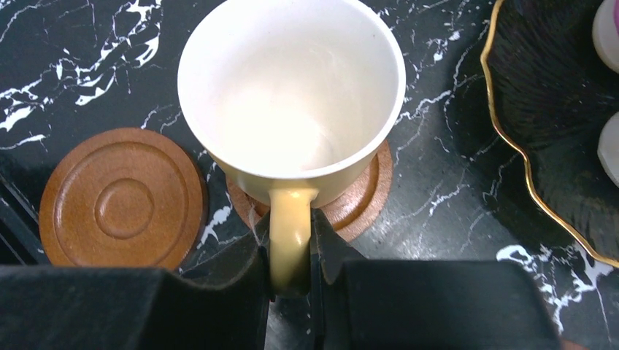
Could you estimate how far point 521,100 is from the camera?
21.2 cm

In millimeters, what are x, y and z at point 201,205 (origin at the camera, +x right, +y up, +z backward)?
(-71, -18, -205)

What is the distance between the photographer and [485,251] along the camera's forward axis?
8.09 inches

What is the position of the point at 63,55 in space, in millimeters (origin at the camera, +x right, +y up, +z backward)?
(-191, 95, -242)

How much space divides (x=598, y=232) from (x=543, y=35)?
13.8 cm

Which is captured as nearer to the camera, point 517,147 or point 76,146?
point 517,147

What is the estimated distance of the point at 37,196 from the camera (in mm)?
221

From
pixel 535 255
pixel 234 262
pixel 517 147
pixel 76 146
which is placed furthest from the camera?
pixel 76 146

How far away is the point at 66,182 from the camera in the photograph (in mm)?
209

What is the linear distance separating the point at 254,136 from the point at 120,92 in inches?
5.85

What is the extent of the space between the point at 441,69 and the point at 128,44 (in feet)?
0.78

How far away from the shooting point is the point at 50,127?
0.23 meters

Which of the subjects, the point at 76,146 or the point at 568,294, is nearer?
the point at 568,294

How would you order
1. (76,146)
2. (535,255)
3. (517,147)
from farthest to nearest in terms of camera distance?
(76,146), (535,255), (517,147)

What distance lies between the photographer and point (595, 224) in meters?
0.20

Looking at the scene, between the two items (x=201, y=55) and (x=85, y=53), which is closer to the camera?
(x=201, y=55)

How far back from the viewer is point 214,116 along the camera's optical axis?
12.5cm

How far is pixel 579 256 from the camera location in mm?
203

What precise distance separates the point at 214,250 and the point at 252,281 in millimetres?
140

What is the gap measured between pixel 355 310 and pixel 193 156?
0.21 meters

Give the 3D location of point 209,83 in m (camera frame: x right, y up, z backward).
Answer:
(-0.039, 0.037, -0.122)

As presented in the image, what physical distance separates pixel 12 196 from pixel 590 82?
41.7 centimetres

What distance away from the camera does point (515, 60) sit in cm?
20.7
